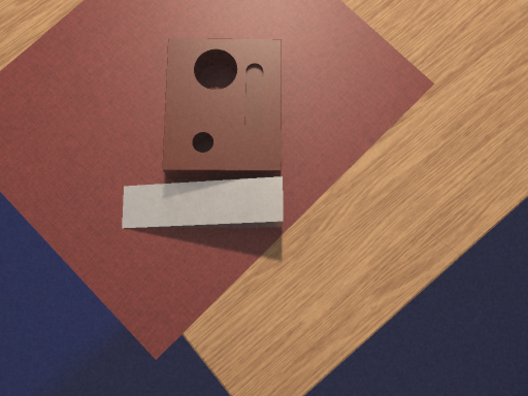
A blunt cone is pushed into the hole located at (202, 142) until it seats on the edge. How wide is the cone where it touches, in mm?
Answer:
23
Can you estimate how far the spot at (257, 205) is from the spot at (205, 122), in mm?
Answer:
109
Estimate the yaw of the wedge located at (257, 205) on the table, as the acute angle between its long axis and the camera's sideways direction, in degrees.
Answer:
0
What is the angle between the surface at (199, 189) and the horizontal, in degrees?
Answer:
13
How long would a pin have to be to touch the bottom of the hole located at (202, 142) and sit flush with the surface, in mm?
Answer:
32
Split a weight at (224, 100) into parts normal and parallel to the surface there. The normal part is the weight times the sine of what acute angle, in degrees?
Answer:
90
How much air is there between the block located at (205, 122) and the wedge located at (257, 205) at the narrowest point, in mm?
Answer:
7
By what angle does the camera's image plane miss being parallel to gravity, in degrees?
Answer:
78
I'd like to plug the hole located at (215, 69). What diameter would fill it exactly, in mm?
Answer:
49
